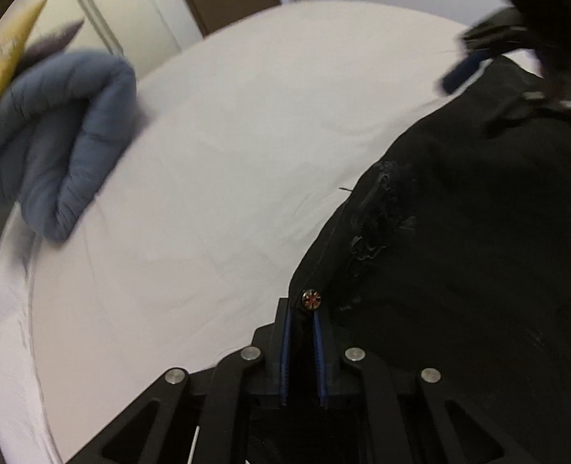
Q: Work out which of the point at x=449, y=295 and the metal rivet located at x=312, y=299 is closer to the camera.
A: metal rivet located at x=312, y=299
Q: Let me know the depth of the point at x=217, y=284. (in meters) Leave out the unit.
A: 0.270
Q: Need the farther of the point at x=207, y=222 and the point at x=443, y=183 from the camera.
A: point at x=207, y=222
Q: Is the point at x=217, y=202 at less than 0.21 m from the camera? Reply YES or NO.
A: NO
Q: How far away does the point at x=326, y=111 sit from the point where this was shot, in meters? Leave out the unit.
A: 0.349
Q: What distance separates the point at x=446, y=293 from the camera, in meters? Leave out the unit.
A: 0.152
